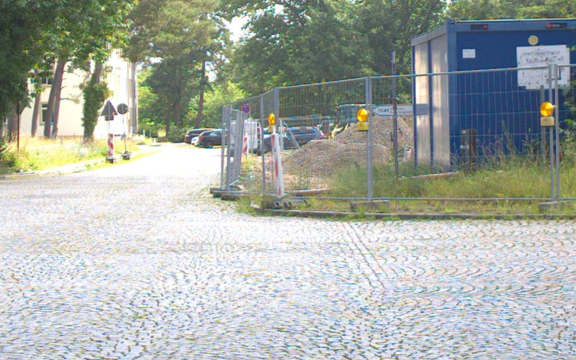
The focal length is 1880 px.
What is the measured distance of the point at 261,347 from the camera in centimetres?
1263

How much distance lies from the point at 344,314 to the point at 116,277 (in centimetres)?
404

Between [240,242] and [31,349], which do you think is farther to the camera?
[240,242]

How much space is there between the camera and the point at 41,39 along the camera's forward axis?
64532 millimetres

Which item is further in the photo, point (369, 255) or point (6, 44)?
point (6, 44)

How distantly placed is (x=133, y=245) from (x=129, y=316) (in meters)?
7.88

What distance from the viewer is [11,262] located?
1982cm

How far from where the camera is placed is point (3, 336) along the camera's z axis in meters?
13.2

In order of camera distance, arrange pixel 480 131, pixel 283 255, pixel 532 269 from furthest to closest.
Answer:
pixel 480 131, pixel 283 255, pixel 532 269

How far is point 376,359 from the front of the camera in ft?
39.6

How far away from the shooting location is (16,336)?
13241 millimetres

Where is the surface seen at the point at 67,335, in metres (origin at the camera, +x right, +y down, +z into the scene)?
(-1.57, 1.10, 13.38)

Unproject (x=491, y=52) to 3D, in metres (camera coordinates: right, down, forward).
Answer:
(3.44, -2.15, 32.09)

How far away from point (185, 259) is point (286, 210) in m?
10.3

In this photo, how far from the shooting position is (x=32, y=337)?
13317 millimetres

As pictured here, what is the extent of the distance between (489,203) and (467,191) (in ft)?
2.17

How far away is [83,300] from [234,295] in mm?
1382

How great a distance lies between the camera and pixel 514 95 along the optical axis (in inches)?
1265

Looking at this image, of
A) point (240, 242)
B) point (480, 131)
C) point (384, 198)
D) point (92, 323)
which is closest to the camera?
point (92, 323)

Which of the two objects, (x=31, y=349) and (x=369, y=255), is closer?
(x=31, y=349)

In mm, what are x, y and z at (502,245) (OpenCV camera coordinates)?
(2481, 750, 21902)

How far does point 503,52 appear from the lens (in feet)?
105

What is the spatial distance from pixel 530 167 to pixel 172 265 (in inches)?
426
